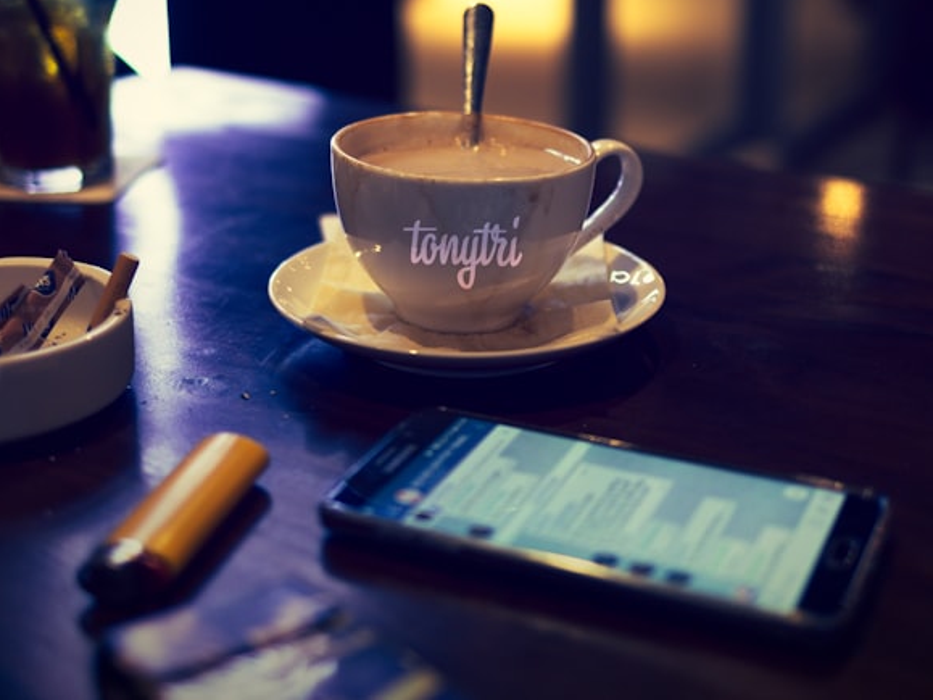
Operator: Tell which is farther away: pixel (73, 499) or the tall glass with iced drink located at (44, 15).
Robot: I'd go with the tall glass with iced drink located at (44, 15).
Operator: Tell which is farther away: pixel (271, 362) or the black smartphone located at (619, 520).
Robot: I'd go with pixel (271, 362).
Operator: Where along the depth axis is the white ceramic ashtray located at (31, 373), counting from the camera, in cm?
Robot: About 67.0 centimetres.
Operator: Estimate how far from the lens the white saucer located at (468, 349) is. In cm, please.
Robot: 73.7 centimetres from the camera.
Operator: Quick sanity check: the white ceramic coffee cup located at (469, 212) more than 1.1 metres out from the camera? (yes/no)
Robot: No
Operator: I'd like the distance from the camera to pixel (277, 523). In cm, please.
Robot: Looks like 64.5 centimetres.
